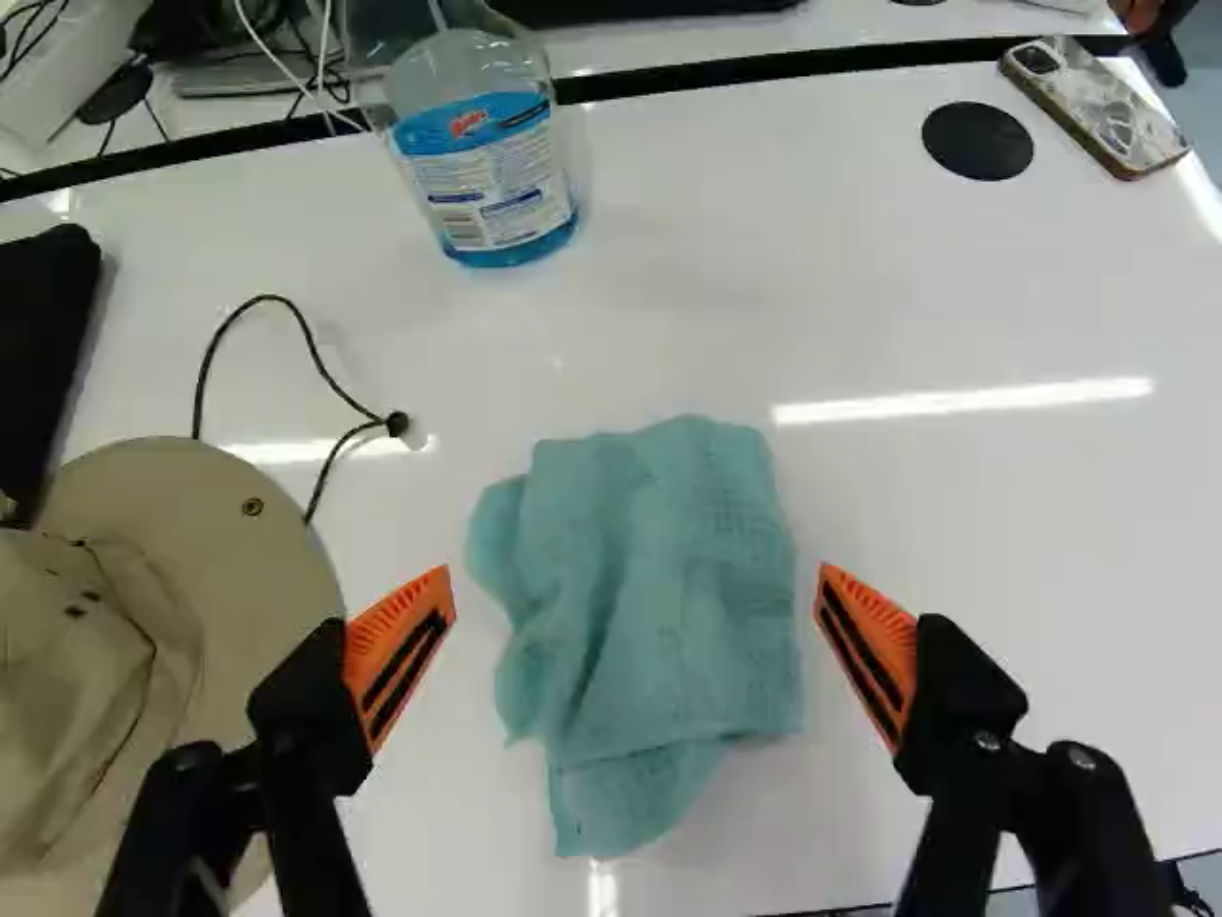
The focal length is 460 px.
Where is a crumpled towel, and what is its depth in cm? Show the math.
Location: (659, 619)
Edge pixels: (606, 434), (683, 812)
Size in the image = sqrt((683 - 606)^2 + (812 - 434)^2) = 386 px
Real size ≈ 19.9 cm
Distance from the camera = focal length * real size / size in the image = 460 * 19.9 / 386 = 23.7 cm
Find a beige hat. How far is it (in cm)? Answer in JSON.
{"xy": [182, 581], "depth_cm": 28.6}
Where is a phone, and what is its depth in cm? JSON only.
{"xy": [1093, 104], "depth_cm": 36.6}
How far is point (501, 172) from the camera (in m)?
0.290
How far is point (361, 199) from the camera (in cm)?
38.9
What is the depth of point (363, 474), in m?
0.315
